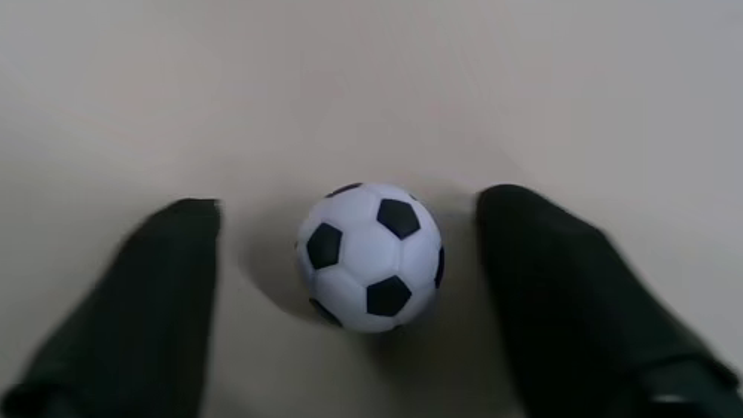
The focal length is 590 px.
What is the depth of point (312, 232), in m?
0.086
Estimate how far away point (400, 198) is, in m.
0.087
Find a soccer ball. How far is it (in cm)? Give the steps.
Position in the image: (370, 256)
Edges: (370, 183), (370, 332)
Apparent span = 332 - 183 = 149 px
Physical span ≈ 2.2 cm
Distance = focal length * physical span / apparent span = 590 * 2.2 / 149 = 8.7 cm
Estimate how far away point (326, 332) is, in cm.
9.3
